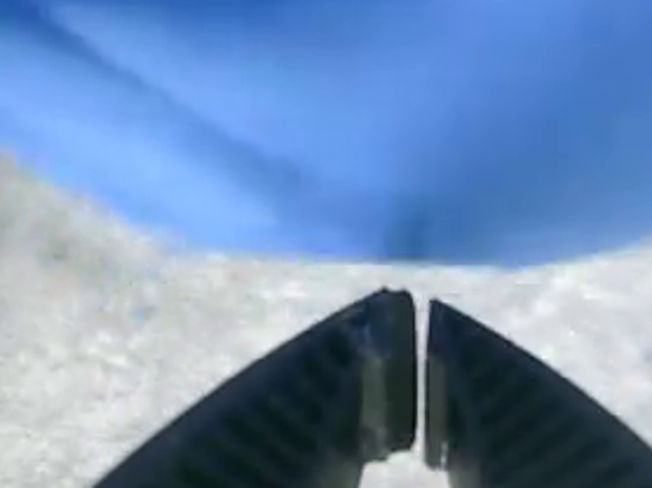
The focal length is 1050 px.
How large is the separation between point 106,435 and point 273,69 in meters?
0.10

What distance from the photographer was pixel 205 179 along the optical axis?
0.545ft

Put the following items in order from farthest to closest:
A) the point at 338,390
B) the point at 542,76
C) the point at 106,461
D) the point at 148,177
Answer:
the point at 106,461 → the point at 148,177 → the point at 542,76 → the point at 338,390

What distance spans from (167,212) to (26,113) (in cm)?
2.6

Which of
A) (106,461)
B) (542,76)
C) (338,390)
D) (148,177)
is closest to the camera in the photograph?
(338,390)

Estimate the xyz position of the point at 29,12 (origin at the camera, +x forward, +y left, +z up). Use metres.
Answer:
(0.149, 0.040, 0.031)

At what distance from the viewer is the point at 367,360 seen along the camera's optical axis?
12.2cm

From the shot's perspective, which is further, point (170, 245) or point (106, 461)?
point (106, 461)

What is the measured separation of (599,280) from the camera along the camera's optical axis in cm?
16.5

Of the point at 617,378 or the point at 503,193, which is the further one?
the point at 617,378

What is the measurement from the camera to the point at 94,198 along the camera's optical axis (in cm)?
17.4

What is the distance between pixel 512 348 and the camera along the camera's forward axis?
124 millimetres

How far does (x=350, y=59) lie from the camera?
0.14m

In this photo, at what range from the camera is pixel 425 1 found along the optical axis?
0.14 metres

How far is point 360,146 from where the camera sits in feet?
0.51

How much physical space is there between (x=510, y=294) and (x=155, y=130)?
0.200 feet

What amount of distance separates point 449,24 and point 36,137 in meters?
0.07

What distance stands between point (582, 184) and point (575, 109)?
0.01 meters

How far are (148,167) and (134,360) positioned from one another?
0.05m

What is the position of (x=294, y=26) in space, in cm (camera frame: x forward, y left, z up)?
(14.2, 0.4, 2.9)

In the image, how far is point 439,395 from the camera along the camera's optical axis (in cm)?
12.5

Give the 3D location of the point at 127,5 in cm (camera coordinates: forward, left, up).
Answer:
(14.5, 2.6, 3.2)

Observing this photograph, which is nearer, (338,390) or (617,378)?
(338,390)
